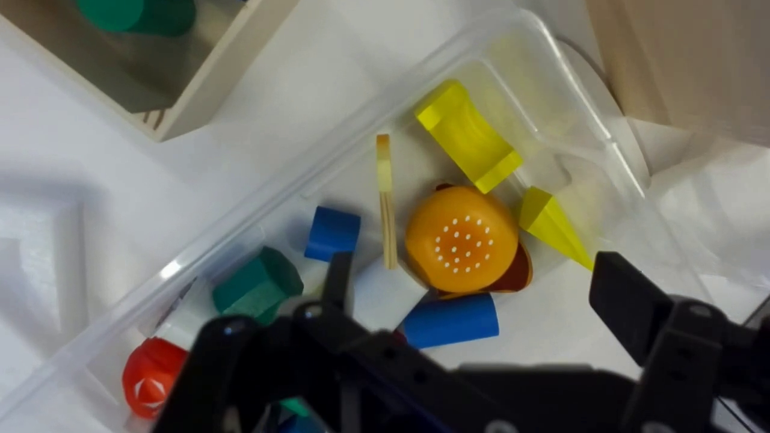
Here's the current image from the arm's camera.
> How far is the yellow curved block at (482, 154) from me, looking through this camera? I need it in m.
0.261
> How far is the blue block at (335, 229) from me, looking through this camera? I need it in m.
0.269
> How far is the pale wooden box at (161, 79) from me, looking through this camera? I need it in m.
0.258
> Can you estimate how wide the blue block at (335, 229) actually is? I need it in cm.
2.8
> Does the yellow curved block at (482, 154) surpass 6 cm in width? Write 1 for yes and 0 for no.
0
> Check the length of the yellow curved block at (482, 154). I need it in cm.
6.3
